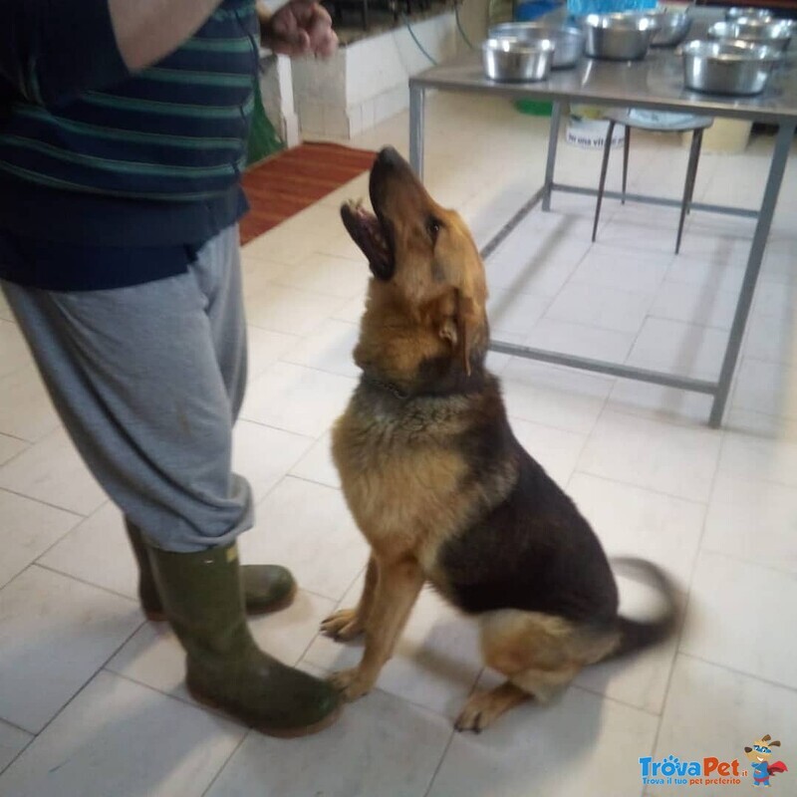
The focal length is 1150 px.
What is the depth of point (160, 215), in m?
1.49
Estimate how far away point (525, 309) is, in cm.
318.5
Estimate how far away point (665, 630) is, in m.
2.03
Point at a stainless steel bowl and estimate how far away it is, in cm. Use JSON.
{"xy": [728, 67], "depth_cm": 241.1}
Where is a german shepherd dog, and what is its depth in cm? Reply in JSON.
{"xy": [457, 475], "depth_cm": 180.4}
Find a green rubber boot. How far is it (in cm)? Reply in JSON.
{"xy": [234, 648], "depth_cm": 185.7}
